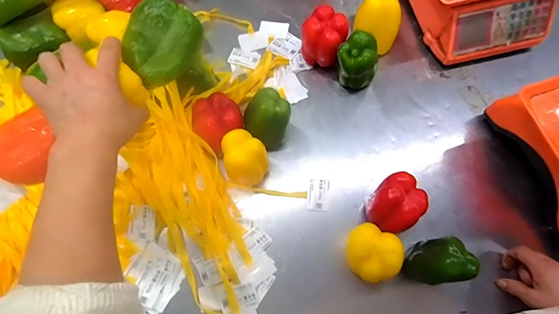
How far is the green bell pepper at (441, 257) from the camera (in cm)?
47.5
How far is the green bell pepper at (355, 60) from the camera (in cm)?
57.7
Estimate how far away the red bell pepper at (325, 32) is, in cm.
59.5
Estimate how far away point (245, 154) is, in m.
0.50
